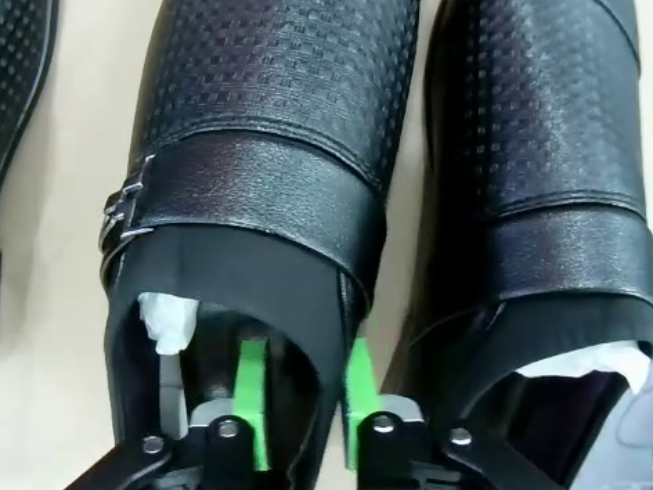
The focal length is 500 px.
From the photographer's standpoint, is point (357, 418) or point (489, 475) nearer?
point (489, 475)

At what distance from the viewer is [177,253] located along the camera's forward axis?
10.3cm

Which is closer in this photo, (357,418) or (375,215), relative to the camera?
(357,418)

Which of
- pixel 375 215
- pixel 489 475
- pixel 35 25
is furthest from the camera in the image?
pixel 35 25

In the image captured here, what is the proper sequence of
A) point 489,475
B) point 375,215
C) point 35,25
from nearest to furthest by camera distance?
point 489,475
point 375,215
point 35,25

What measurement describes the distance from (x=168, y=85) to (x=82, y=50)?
81 millimetres

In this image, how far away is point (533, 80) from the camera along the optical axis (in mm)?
133

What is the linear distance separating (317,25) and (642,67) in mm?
159

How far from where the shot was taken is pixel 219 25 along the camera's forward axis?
12.3 cm

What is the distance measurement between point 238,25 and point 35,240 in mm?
141

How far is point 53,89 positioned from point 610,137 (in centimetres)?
20.3

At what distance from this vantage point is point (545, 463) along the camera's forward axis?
157 mm

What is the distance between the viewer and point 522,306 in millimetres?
116

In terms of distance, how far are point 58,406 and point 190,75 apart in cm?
19.1

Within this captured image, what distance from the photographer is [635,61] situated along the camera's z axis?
0.493ft

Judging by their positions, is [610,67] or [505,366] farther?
[610,67]

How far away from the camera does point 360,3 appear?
127 mm

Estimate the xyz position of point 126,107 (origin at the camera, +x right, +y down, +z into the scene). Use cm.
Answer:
(-7.8, -5.4, 18.2)

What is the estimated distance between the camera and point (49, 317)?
0.207 metres

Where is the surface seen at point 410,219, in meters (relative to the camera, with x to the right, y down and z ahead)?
(0.034, -0.010, 0.200)

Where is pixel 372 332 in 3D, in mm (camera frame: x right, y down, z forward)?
(20, 38, 214)

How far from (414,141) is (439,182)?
3.6 centimetres

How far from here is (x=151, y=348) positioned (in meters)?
0.126
